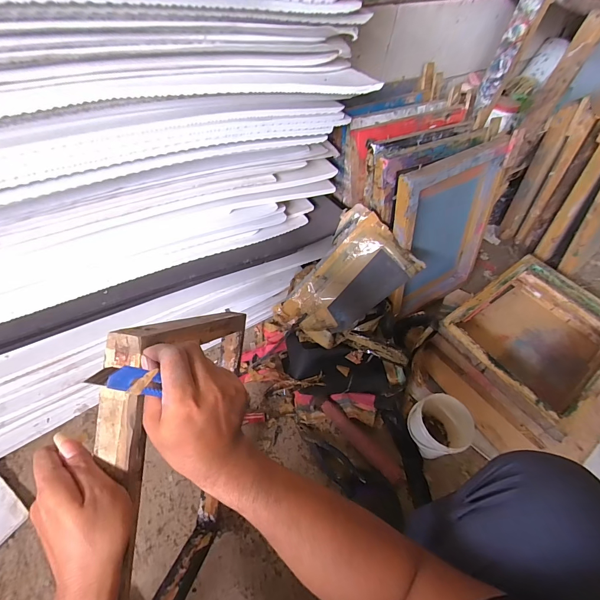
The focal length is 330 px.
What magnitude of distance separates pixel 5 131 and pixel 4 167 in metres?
0.04

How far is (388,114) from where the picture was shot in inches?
31.98

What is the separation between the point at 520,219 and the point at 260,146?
955mm

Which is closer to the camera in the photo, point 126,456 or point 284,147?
point 126,456

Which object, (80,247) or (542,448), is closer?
(80,247)

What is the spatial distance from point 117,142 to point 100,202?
0.12 meters

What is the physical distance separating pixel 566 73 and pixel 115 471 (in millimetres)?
1162

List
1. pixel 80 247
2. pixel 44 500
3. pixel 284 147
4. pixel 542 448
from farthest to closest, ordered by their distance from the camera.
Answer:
pixel 542 448
pixel 284 147
pixel 80 247
pixel 44 500

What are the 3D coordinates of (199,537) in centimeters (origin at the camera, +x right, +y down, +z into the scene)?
(-18.6, 44.2, 61.2)

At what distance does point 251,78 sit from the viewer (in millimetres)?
507

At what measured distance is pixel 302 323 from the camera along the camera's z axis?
872mm

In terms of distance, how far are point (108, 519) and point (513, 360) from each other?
1.00m

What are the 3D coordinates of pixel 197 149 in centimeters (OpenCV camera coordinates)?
(-17.1, -25.2, 54.9)

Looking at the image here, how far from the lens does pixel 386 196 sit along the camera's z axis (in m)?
0.76

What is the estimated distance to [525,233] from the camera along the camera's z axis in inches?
43.66

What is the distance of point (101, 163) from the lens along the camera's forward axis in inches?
19.09

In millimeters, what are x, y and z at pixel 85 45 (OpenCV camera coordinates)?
(-257, -305, 393)

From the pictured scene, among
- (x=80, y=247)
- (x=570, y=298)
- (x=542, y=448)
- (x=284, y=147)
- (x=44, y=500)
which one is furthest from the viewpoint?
(x=570, y=298)

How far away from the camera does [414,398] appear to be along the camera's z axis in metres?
0.84

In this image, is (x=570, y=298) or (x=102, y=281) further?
(x=570, y=298)

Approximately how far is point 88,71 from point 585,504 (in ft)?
2.34

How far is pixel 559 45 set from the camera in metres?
1.01

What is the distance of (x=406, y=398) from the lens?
2.716 feet
